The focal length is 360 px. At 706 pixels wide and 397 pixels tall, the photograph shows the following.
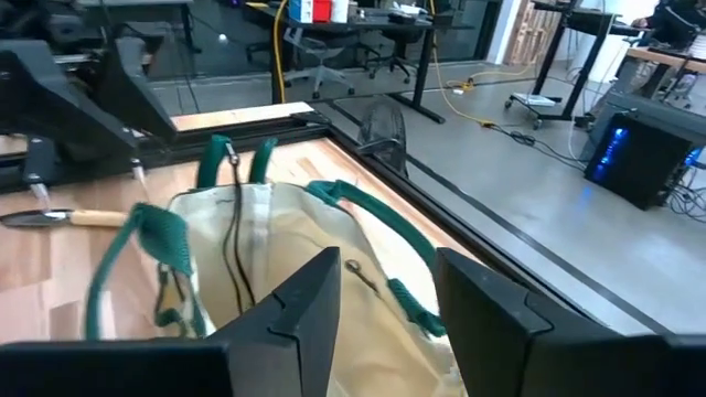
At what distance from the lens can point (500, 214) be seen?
2.066 meters

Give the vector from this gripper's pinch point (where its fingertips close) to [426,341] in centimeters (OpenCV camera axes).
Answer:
(2.0, 4.8, 5.6)

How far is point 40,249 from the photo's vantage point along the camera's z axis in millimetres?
361

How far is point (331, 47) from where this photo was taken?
10.510ft

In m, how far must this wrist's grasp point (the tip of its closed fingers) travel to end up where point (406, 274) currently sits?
0.282

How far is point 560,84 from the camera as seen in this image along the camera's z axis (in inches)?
152.83

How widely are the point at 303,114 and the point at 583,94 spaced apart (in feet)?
11.659

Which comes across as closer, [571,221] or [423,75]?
[571,221]

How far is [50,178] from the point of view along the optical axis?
0.435 metres

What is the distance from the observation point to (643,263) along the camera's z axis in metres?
1.838

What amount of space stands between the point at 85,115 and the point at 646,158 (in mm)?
2817

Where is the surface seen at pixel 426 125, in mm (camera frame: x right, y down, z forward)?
(579, -633, 3116)

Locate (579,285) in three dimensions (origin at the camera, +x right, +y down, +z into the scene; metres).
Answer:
(1.023, 0.407, 1.651)

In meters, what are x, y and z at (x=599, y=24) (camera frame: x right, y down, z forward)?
(1.904, -1.376, 2.809)

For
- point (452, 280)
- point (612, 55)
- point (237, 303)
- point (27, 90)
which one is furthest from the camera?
point (612, 55)

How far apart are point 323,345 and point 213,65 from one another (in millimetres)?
3890

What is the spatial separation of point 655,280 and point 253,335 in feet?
7.420

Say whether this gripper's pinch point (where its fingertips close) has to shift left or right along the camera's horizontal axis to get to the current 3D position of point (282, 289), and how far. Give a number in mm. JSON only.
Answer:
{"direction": "left", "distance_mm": 27}

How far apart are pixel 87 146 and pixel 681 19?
333.7cm

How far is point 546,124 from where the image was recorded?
11.043 ft

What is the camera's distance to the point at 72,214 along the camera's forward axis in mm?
395

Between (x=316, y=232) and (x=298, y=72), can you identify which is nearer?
(x=316, y=232)

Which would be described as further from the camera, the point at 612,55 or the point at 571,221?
the point at 612,55

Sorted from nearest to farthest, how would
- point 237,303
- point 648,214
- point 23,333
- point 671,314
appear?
1. point 237,303
2. point 23,333
3. point 671,314
4. point 648,214

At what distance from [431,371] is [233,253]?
0.495ft

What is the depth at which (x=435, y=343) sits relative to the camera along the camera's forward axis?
16.3cm

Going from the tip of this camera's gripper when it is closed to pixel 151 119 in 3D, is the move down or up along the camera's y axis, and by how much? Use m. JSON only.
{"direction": "up", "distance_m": 0.076}
